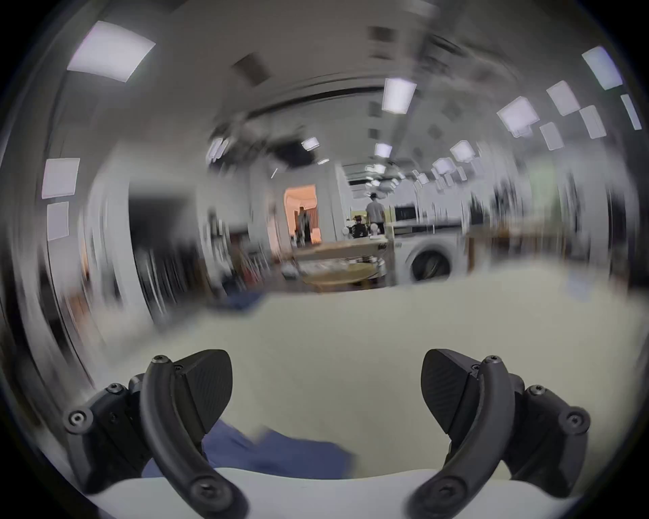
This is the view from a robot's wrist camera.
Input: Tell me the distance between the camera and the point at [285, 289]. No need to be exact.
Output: The camera is 3.3 m from the point at [285, 289].
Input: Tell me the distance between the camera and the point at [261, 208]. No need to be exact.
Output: The camera is 6.1 m from the point at [261, 208].
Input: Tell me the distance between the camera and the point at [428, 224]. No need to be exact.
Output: The camera is 1.3 m from the point at [428, 224].
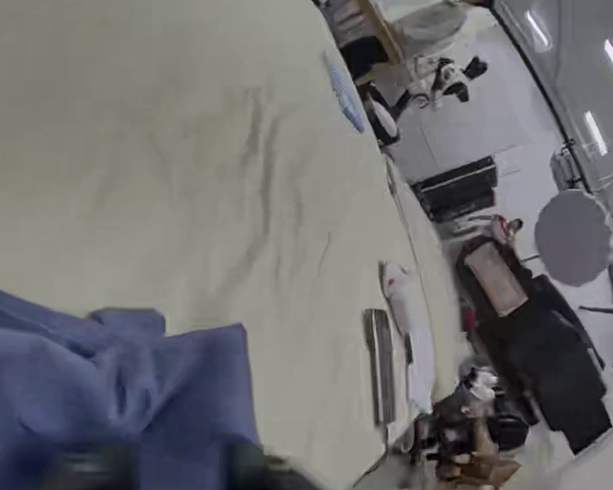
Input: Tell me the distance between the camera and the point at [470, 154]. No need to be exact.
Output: The camera is 4.8 m from the point at [470, 154].
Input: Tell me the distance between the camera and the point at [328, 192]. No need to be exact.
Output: The camera is 0.6 m from the point at [328, 192].
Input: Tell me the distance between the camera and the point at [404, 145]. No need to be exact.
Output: The camera is 4.8 m from the point at [404, 145].
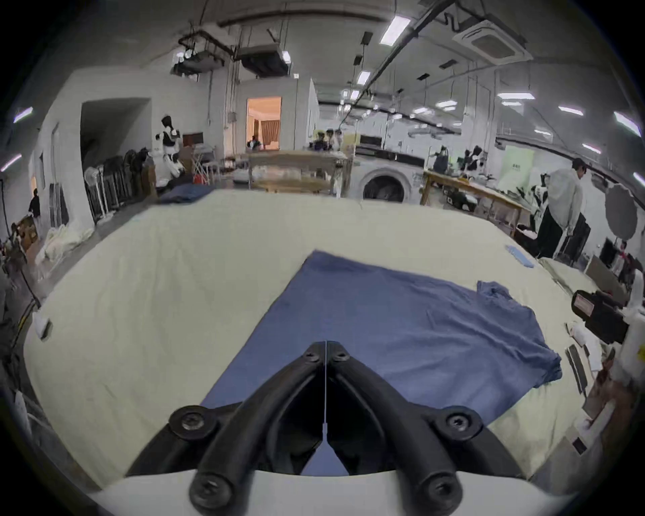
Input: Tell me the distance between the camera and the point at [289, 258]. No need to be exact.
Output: The camera is 0.4 m from the point at [289, 258].
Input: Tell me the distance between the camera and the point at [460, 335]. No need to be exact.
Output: The camera is 0.3 m from the point at [460, 335].
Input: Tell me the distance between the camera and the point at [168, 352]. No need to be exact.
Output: The camera is 0.2 m from the point at [168, 352].
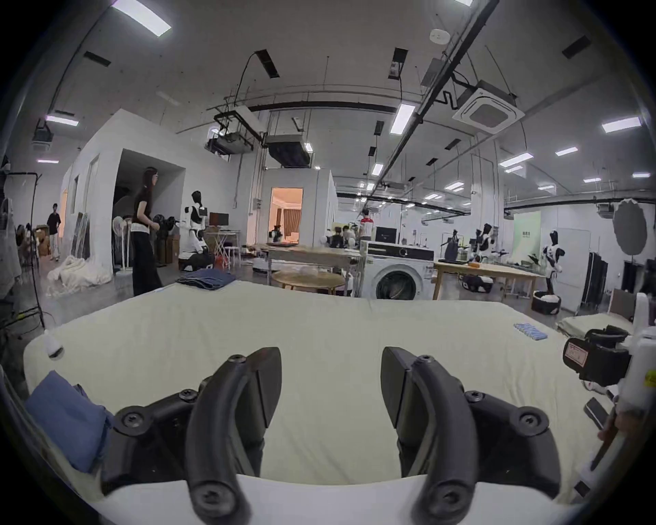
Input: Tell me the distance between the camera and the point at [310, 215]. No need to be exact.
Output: The camera is 6.4 m from the point at [310, 215].
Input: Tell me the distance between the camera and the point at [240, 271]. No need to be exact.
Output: The camera is 3.8 m from the point at [240, 271].
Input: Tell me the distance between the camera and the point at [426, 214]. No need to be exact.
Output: The camera is 7.6 m from the point at [426, 214].
